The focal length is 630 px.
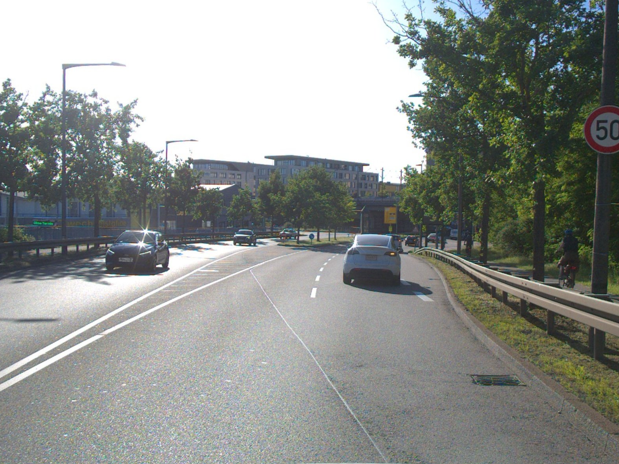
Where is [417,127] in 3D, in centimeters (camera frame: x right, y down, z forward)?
(422, -389, 2477)

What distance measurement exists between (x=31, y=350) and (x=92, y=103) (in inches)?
1245

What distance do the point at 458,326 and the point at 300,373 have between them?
5.11m

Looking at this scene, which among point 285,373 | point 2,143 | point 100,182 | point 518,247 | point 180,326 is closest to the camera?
point 285,373

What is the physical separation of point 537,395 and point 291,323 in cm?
562

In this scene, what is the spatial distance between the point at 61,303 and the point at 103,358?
6272 mm

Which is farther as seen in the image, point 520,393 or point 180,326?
point 180,326

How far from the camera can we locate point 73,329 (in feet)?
33.0

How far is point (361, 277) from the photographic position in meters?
20.0

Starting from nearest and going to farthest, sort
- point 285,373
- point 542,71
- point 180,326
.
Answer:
point 285,373
point 180,326
point 542,71

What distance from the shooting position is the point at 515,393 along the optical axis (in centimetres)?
650

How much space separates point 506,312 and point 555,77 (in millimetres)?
4516

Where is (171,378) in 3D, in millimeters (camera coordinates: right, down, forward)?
(-1468, 1489, 6804)

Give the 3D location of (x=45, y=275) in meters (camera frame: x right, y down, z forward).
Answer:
(-8.46, 1.32, 20.56)

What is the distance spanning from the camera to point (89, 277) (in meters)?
20.6

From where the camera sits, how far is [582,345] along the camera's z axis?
8494 mm

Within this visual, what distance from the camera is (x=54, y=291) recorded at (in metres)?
15.7

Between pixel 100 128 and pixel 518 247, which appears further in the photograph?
pixel 518 247

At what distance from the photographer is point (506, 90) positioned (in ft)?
42.4

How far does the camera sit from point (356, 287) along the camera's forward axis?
20.1 m

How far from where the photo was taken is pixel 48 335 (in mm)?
9262

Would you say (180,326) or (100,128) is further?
(100,128)

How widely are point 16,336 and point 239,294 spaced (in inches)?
307
